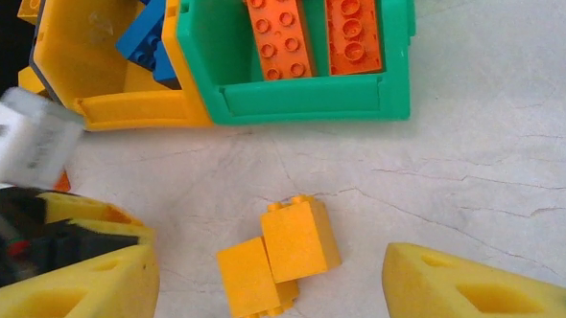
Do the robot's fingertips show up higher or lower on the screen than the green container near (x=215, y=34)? In the 2D image, the robot's fingertips appear lower than the green container near (x=215, y=34).
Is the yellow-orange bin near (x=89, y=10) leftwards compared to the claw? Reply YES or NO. YES.
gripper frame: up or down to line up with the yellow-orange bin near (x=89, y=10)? Move the gripper up.
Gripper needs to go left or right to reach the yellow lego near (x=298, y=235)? Right!
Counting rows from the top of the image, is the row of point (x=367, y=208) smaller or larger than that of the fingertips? The row number is smaller for point (x=367, y=208).
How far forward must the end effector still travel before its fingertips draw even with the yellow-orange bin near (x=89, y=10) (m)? Around 0.234 m forward.
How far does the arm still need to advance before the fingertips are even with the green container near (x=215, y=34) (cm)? Roughly 16.4 cm.
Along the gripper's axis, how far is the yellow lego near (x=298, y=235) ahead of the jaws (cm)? 9.0 cm in the pointing direction.
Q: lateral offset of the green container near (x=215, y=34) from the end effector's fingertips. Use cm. Estimate: 3.2 cm left.
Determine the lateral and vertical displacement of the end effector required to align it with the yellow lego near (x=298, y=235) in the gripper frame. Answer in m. It's 0.018 m right and 0.075 m down in the gripper's frame.
